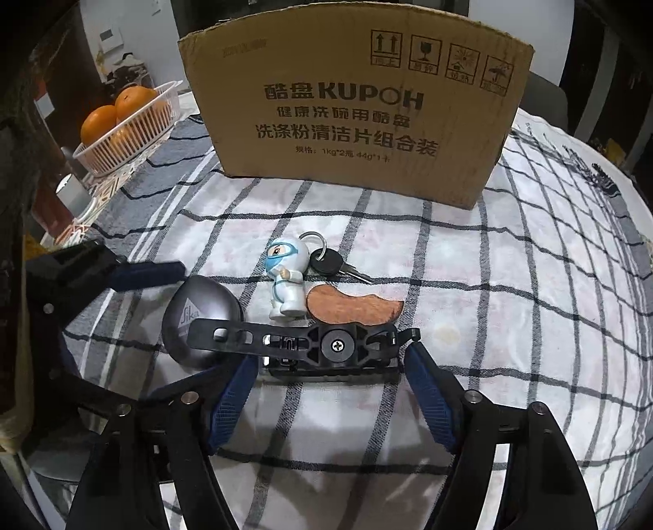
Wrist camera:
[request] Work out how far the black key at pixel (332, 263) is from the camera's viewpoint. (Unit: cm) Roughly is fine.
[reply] 16 centimetres
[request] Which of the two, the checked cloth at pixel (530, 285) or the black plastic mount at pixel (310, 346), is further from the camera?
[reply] the checked cloth
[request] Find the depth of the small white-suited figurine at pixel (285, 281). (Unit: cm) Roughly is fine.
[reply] 14 centimetres
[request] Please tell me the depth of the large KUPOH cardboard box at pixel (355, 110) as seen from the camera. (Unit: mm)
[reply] 133 millimetres
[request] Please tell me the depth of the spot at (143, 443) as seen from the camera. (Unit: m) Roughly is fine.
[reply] 0.05 metres
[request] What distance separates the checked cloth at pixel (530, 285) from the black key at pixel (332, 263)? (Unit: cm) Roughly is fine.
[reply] 15 centimetres
